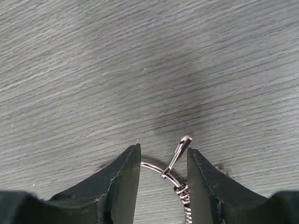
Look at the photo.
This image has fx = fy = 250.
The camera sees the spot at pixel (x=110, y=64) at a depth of 6.4 inches.
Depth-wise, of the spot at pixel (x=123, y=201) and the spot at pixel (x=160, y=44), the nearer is the spot at pixel (x=123, y=201).
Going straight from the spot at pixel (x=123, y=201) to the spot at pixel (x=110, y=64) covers 3.8 inches.
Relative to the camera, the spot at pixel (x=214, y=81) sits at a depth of 5.8 inches.
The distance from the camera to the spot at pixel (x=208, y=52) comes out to 5.7 inches.
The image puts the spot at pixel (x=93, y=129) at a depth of 7.1 inches.
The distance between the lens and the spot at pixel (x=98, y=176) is 3.9 inches.
